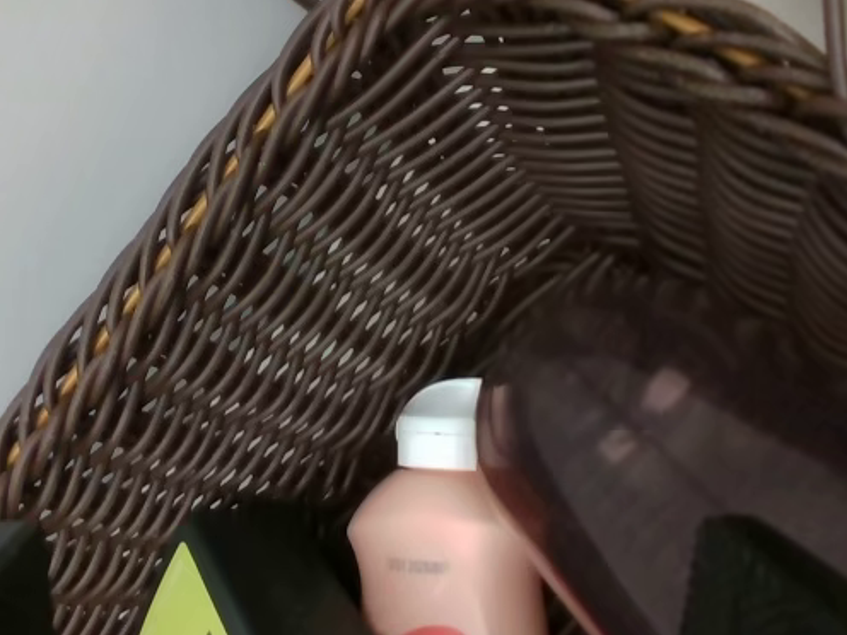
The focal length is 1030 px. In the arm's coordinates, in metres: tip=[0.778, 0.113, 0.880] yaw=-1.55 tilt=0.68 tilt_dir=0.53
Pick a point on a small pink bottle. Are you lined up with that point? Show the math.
Small pink bottle: at (446, 584)
Spot straight below the gripper: (543, 520)
Offset right in the image ≈ -0.020 m
Offset up in the image ≈ -0.013 m
Image right, in the arm's axes = (cos(yaw), sin(yaw)) = (cos(-1.55), sin(-1.55)) = (0.021, -1.000)
Image up, in the arm's axes = (-sin(yaw), cos(yaw)) = (1.000, 0.021)
Move = offset right × image right + offset up × image up = -0.020 × (0.021, -1.000) + (-0.013) × (1.000, 0.021) = (-0.013, 0.020) m
Goal = tip + move = (0.778, 0.113) + (-0.013, 0.020) = (0.765, 0.133) m
Length of the move = √((-0.013)² + 0.020²) = 0.024 m
Lined up (within 0.02 m)? 0.024 ≥ 0.02, so no
